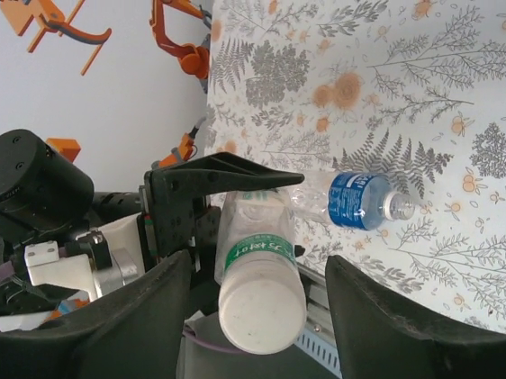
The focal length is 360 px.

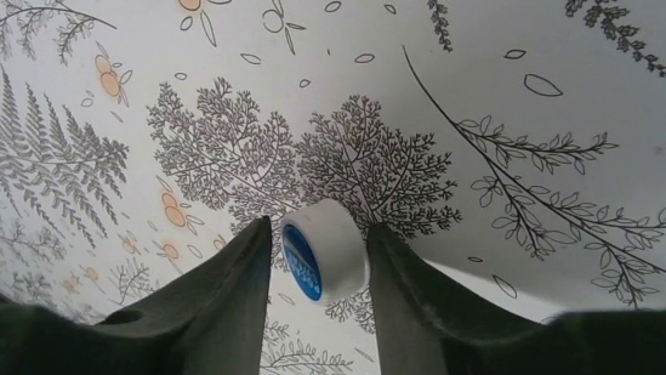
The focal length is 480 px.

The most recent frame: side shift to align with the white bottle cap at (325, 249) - right: 2 millimetres
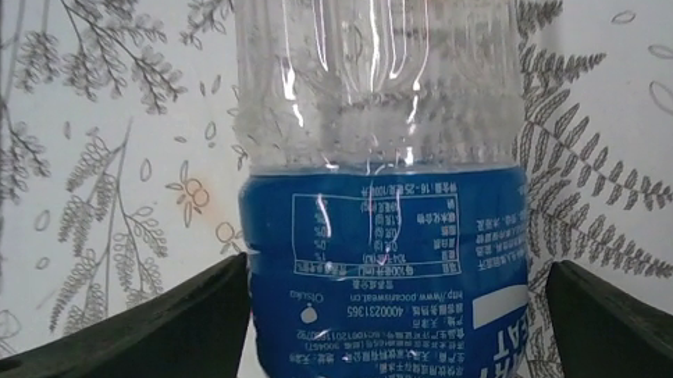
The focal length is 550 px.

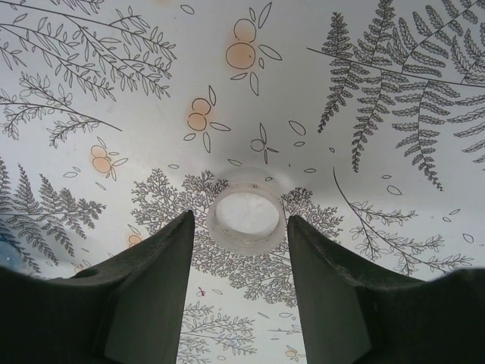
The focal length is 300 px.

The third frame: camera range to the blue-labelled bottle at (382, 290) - 102 millimetres
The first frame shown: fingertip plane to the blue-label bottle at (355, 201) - 177 millimetres
